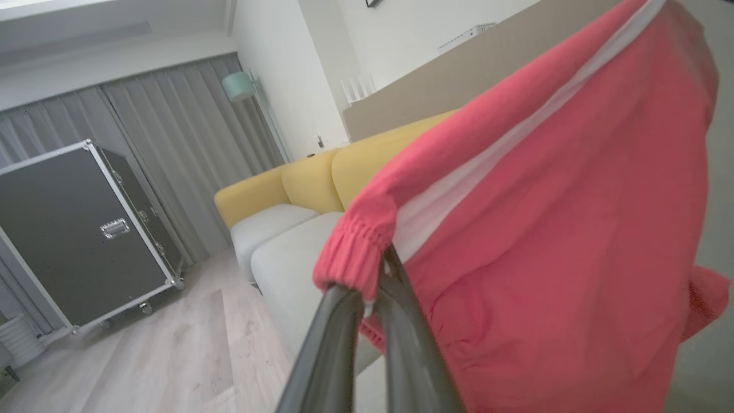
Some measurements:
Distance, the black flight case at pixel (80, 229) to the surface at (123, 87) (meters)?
1.768 m
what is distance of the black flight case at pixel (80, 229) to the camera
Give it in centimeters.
183.0 cm
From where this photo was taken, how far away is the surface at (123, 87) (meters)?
2.746 m
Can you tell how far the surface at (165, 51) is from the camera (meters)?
2.823 m
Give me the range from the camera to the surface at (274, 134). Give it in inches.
136.1 in
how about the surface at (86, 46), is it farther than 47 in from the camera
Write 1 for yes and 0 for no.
1
